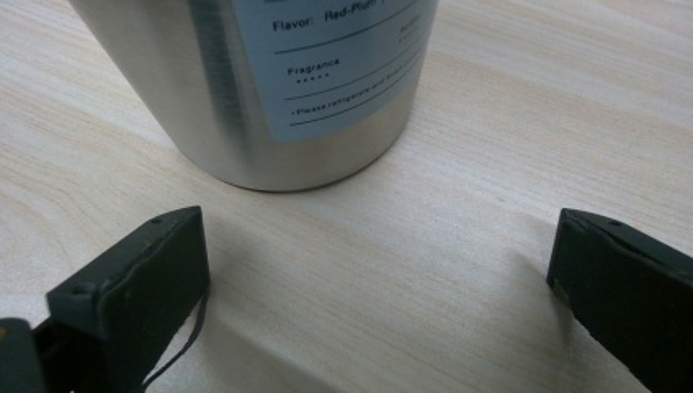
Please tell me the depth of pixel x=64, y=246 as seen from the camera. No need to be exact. Maybe 11 centimetres.
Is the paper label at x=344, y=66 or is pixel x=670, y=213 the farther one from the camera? Pixel x=670, y=213 lies farther out.
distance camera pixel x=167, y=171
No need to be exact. Its depth is about 12 centimetres.
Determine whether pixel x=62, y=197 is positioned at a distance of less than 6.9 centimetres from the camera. No
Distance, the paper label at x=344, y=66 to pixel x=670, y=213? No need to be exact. Just about 11 centimetres.
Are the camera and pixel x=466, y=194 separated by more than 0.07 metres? Yes
